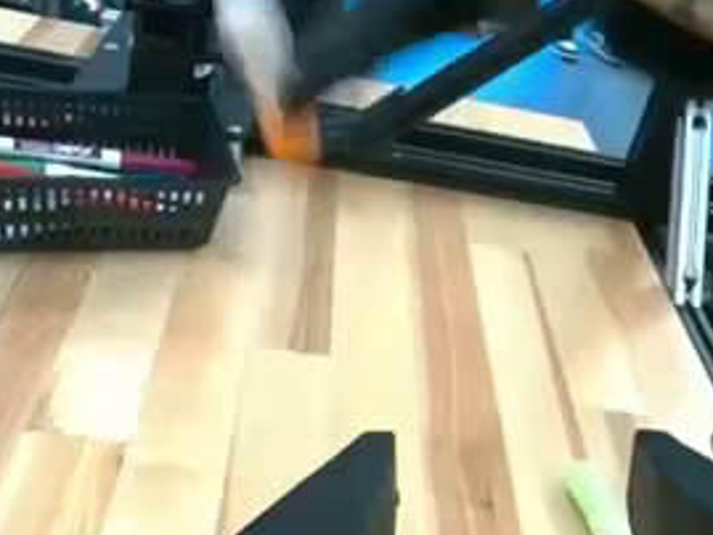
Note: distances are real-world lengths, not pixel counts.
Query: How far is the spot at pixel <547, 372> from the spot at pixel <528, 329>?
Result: Best guess: 3.8 centimetres.
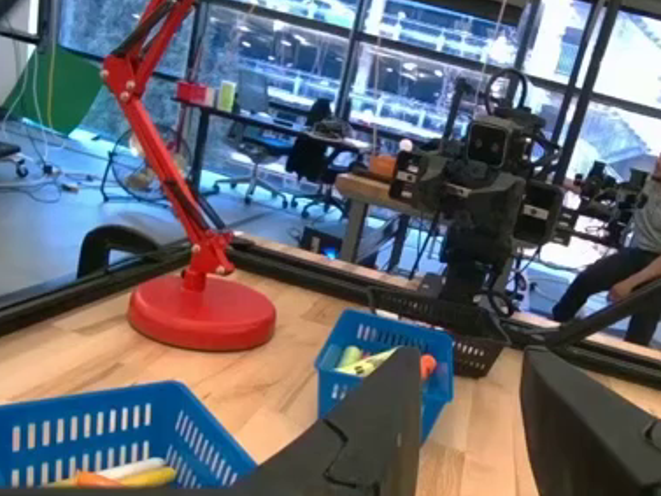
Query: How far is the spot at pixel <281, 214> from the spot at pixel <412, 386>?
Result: Best guess: 408.7 centimetres.
